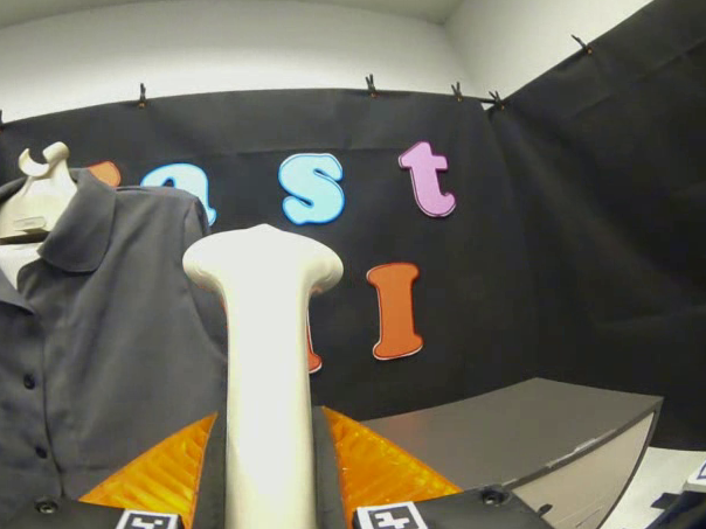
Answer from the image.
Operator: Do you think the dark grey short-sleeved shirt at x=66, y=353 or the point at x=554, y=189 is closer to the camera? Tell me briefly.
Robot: I'd say the dark grey short-sleeved shirt at x=66, y=353.
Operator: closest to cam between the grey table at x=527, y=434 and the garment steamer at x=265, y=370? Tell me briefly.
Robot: Closer: the garment steamer
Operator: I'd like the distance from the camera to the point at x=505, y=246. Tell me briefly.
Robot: The depth is 129.8 cm.
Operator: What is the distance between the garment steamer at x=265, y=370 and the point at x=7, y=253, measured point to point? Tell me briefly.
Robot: Best guess: 40.6 cm.
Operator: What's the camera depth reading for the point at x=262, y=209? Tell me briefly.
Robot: Close to 106.1 cm.
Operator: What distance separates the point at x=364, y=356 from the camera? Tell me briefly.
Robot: Depth: 109.4 cm.
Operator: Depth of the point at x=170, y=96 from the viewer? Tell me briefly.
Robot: Around 108.7 cm.
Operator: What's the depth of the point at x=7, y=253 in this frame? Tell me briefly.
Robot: Close to 31.0 cm.
